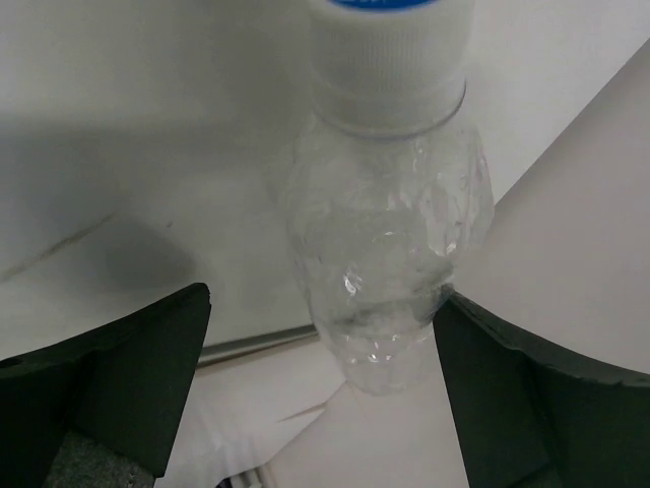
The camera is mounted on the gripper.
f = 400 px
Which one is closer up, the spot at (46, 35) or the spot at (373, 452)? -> The spot at (46, 35).
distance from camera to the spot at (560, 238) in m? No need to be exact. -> 0.23 meters.
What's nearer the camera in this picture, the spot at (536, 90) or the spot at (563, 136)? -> The spot at (536, 90).
